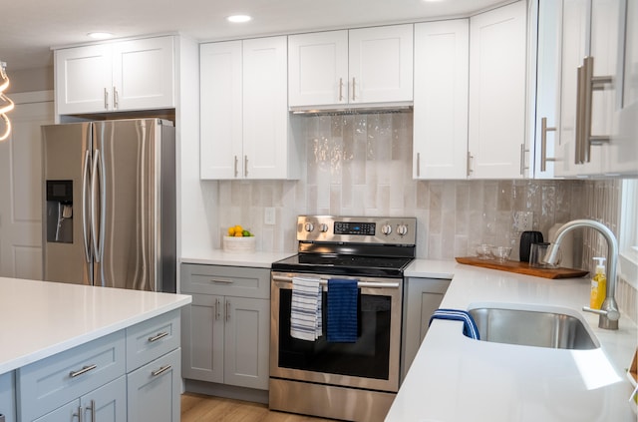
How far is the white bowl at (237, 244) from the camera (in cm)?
354.5
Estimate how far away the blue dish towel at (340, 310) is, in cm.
290.8
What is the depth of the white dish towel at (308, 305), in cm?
295.7
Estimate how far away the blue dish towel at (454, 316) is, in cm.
173.2
